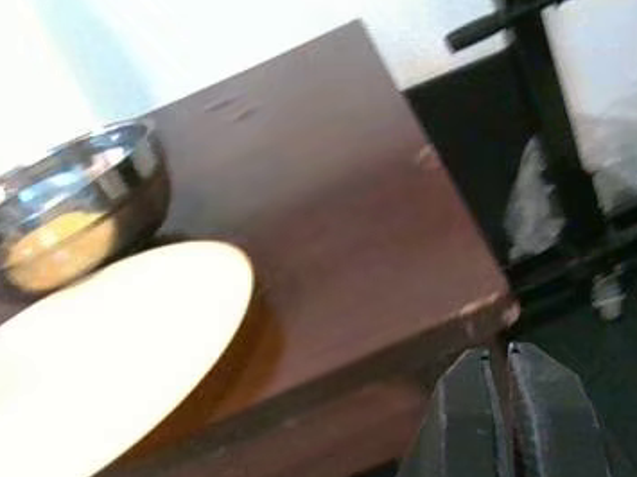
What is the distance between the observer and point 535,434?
7.7 cm

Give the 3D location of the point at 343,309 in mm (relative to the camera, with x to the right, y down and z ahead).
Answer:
(12, 32, 327)

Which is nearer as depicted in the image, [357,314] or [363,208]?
[357,314]

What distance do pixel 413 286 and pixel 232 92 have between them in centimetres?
52.7

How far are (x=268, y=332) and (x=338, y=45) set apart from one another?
0.51 metres

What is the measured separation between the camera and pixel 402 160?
443 millimetres

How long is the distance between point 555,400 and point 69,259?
1.336 feet

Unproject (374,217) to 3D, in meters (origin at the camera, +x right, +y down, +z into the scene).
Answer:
(0.030, -0.011, 0.391)

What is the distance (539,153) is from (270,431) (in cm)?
93.7

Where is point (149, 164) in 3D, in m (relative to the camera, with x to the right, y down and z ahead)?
(-0.101, -0.045, 0.466)

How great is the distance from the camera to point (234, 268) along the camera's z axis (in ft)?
1.24

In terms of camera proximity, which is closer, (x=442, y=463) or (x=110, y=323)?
(x=442, y=463)

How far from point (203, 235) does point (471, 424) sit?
398 mm

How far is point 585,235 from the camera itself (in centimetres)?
115.0

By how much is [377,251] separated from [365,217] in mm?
41

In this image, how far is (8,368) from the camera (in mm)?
414

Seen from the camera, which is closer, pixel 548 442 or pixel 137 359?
pixel 548 442

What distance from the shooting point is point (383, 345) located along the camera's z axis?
11.54 inches

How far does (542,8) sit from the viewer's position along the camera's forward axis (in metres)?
0.99

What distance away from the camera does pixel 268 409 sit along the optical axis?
0.991ft

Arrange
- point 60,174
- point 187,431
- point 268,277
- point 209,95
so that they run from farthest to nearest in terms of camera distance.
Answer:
point 209,95
point 60,174
point 268,277
point 187,431

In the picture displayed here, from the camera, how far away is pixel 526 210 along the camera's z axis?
1.19 metres

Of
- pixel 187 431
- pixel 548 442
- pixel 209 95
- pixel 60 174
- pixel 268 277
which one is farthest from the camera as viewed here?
pixel 209 95
